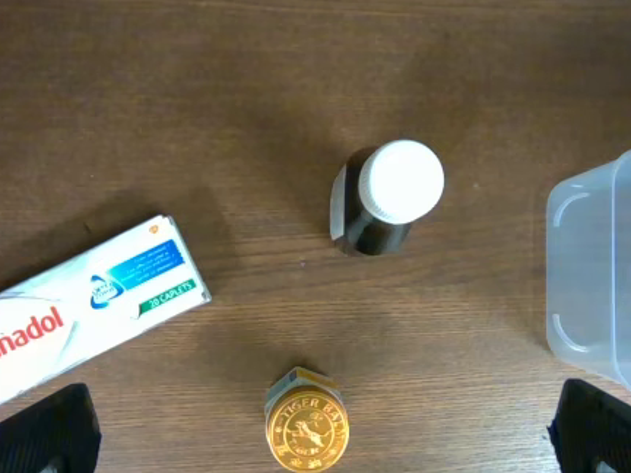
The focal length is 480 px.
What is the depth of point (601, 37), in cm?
31.4
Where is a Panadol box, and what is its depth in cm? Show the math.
Location: (73, 311)
Edges: (54, 267), (97, 353)
Size in pixels = √((97 - 54)² + (353 - 267)²) = 96 px
Real size ≈ 4.9 cm
Depth = focal length · real size / size in pixels = 480 · 4.9 / 96 = 24.5 cm
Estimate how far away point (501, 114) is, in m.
0.303
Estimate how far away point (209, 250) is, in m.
0.277
